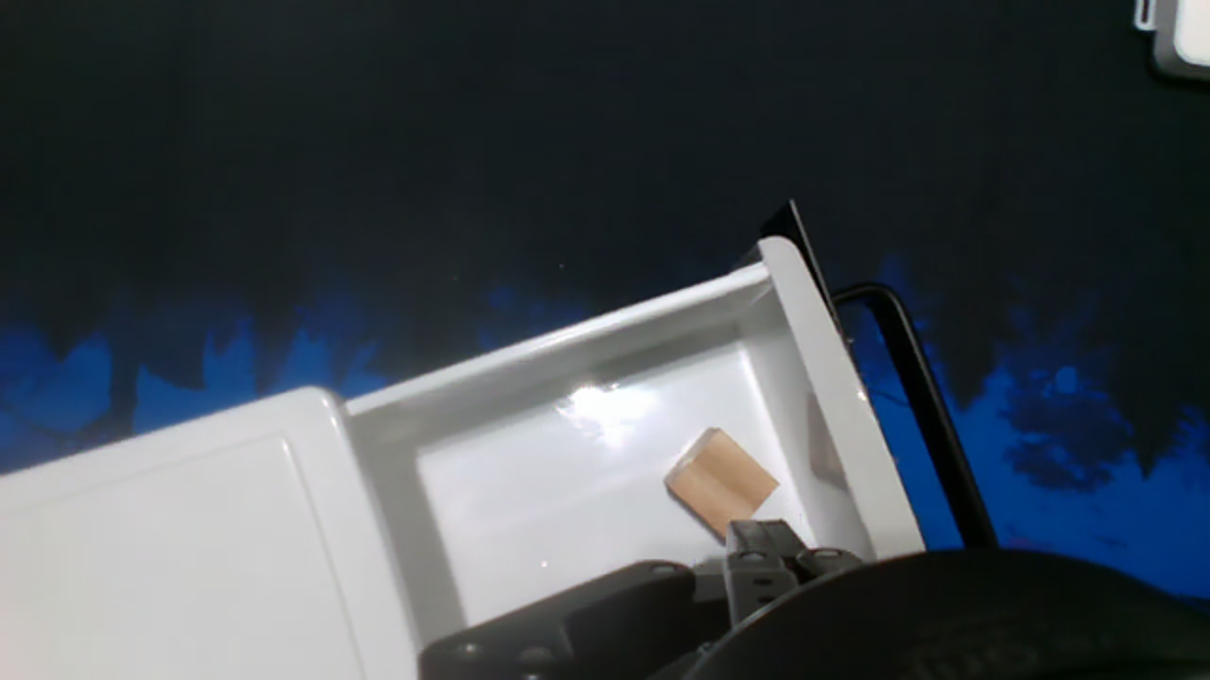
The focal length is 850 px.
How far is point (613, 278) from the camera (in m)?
0.45
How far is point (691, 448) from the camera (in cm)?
33.9
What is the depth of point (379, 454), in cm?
26.7
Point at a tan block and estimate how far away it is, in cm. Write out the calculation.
Position in the image: (719, 480)
Opposite edges: (691, 513), (746, 453)
Apparent size = √((746 - 691)² + (513 - 453)²) = 81 px
Real size ≈ 3.0 cm
Distance = focal length · real size / apparent size = 850 · 3.0 / 81 = 31.5 cm
